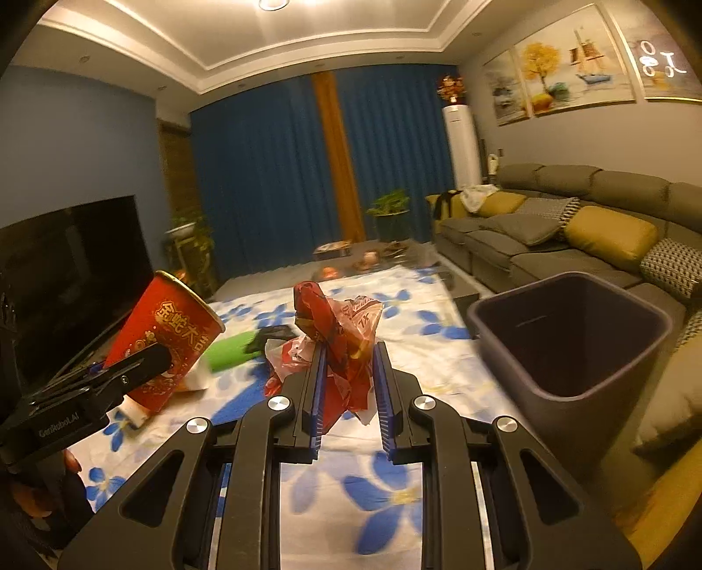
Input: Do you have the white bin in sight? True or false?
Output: false
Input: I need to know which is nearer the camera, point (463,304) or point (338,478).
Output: point (338,478)
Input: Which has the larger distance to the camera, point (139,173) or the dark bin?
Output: point (139,173)
